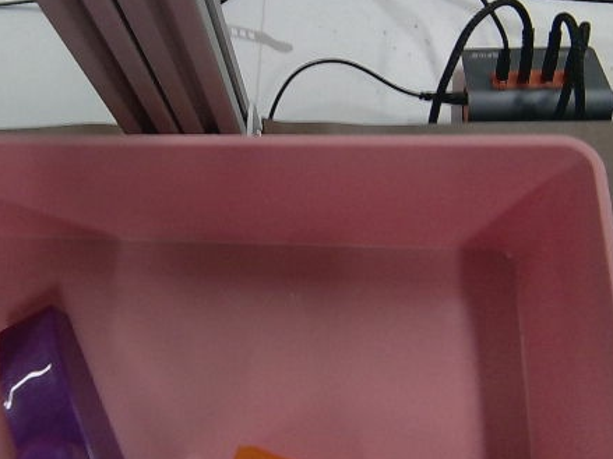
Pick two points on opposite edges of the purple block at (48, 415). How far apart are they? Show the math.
Actual size ≈ 4.2 cm
Endpoints: (11, 430), (98, 396)
Apparent size = √((98 − 11)² + (430 − 396)²) = 93 px
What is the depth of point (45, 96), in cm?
54.0
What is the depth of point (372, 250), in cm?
33.1
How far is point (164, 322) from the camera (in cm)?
32.9
